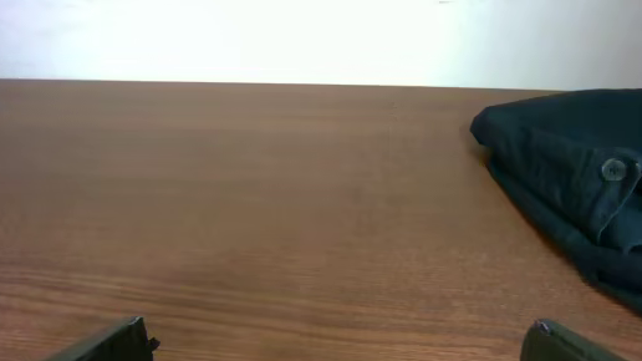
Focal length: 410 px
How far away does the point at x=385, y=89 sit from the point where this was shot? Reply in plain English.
Seen from the camera, the point at x=385, y=89 lies at a depth of 576 millimeters.
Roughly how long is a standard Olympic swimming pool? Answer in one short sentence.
A standard Olympic swimming pool is 50 metres long.
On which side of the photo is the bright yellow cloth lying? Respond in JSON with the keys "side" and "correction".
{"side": "right", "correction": "The cloth is very dark, not bright yellow."}
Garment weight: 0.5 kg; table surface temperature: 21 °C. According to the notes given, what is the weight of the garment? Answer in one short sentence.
The garment weighs 0.5 kg.
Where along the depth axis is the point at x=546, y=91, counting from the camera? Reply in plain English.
The distance between the camera and the point at x=546, y=91 comes out to 555 millimeters.
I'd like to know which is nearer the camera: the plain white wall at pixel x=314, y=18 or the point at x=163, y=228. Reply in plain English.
Of the plain white wall at pixel x=314, y=18 and the point at x=163, y=228, the one in front from the camera's view is the point at x=163, y=228.
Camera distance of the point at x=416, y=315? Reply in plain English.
The distance between the camera and the point at x=416, y=315 comes out to 265 millimeters.
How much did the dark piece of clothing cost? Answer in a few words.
Can't tell from the photo.
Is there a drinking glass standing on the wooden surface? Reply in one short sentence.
No, there is no drinking glass on the wooden surface.
